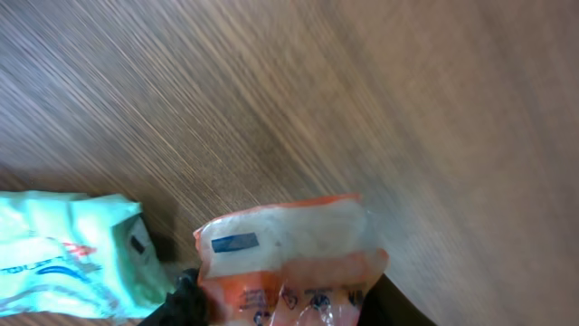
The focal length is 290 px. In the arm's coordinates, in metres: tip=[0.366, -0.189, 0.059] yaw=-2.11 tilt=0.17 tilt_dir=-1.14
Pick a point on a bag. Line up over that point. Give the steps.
Bag: at (294, 256)
Spot straight below the gripper: (276, 182)
Gap right in the picture ≈ 0.000 m
Gap up in the picture ≈ 0.020 m, ignoring height (the point only appears below the landing spot because of the viewpoint)
Picture right, in the arm's axes = (cos(yaw), sin(yaw)) = (cos(-2.11), sin(-2.11)) = (-0.513, -0.858)
Picture up, in the arm's axes = (-sin(yaw), cos(yaw)) = (0.858, -0.513)
Move = gap right * picture right + gap up * picture up = 0.000 * (-0.513, -0.858) + 0.020 * (0.858, -0.513) = (0.017, -0.010) m
Goal = tip + move = (0.366, -0.189) + (0.017, -0.010) = (0.383, -0.199) m
Length of the move = sqrt(0.017^2 + (-0.010)^2) = 0.01972 m
Lined up already (within 0.02 m)? 0.01972 < 0.02, so yes
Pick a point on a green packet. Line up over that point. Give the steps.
Green packet: at (81, 270)
Spot straight below the gripper: (276, 182)
Gap right in the picture ≈ -0.092 m
Gap up in the picture ≈ -0.028 m
Picture right, in the arm's axes = (cos(yaw), sin(yaw)) = (cos(-2.11), sin(-2.11)) = (-0.513, -0.858)
Picture up, in the arm's axes = (-sin(yaw), cos(yaw)) = (0.858, -0.513)
Move = gap right * picture right + gap up * picture up = -0.092 * (-0.513, -0.858) + (-0.028) * (0.858, -0.513) = (0.023, 0.093) m
Goal = tip + move = (0.366, -0.189) + (0.023, 0.093) = (0.389, -0.096) m
Length of the move = sqrt(0.023^2 + 0.093^2) = 0.096 m
Lined up already (within 0.02 m)? 0.096 >= 0.02, so no
